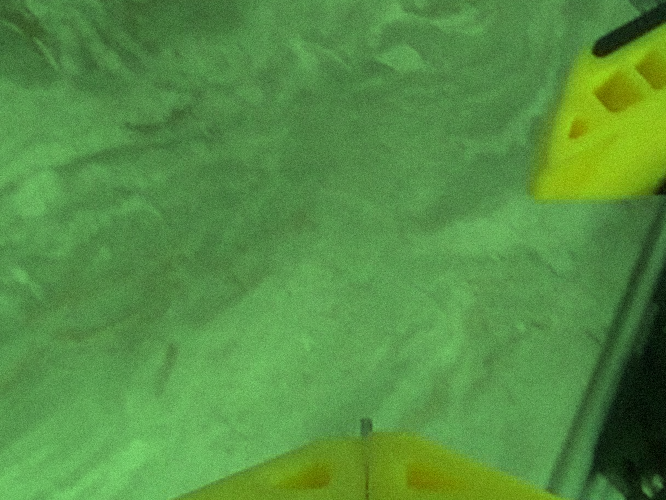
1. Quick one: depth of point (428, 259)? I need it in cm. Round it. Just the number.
47
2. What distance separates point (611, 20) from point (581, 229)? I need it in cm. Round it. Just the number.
19
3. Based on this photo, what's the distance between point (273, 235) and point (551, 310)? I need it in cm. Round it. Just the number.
18
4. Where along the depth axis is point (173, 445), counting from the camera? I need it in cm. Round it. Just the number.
37
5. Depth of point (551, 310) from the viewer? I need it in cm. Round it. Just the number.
50
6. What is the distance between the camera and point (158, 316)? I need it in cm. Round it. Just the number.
38
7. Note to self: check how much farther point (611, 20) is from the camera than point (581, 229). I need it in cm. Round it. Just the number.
9
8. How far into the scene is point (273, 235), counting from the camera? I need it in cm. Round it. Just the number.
42
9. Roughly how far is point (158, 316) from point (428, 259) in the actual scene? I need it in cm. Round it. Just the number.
16
